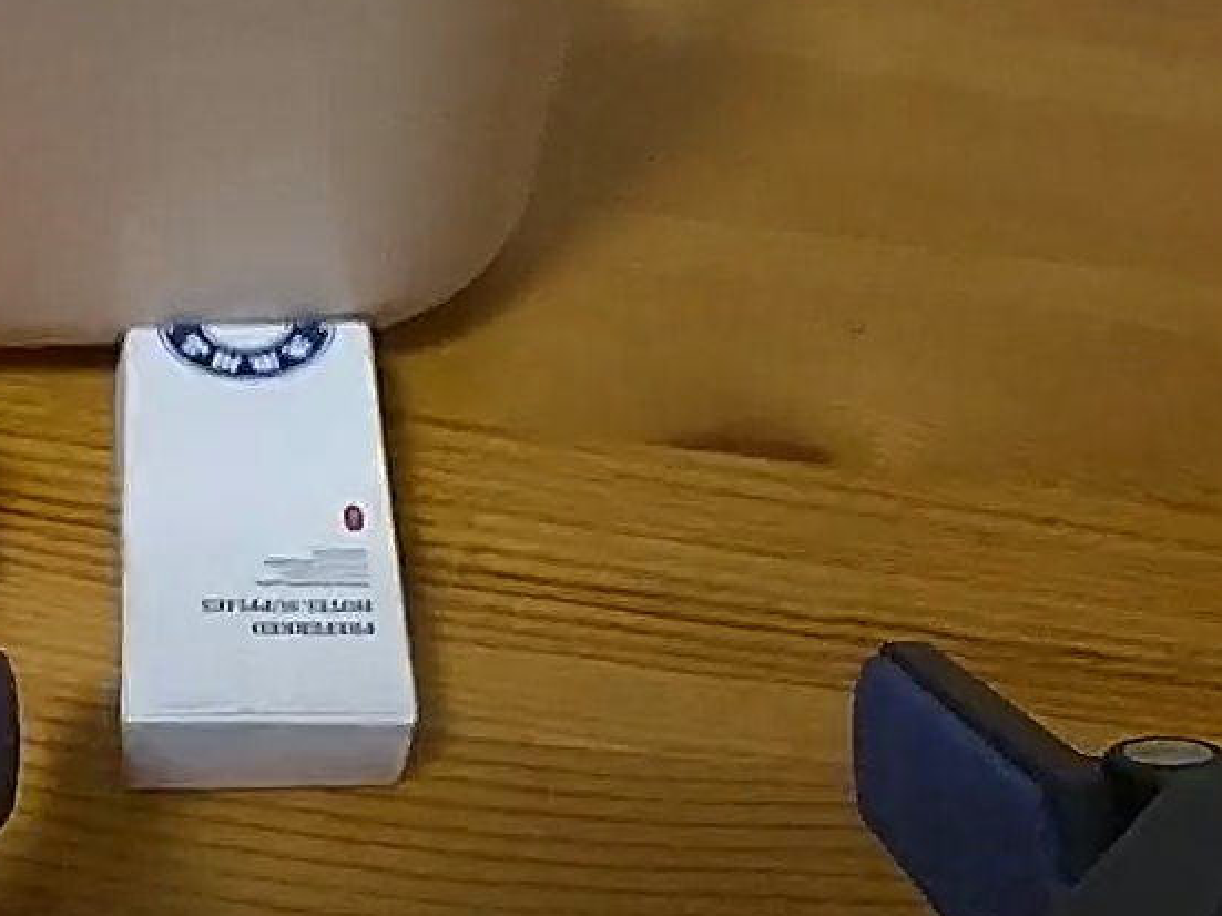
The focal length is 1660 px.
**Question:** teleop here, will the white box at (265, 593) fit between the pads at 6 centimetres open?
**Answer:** Yes

